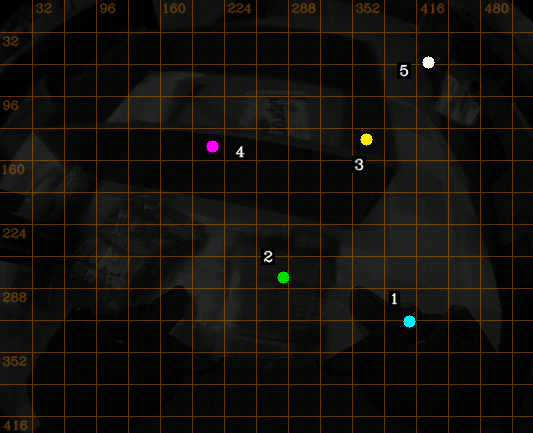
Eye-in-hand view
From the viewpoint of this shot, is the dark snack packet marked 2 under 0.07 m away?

no

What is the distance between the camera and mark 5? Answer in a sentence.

The depth is 0.789 m.

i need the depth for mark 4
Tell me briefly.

About 0.123 m from the camera.

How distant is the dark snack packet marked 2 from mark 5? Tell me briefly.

Around 1.304 m.

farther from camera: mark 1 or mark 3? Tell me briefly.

Mark 3, I'd say.

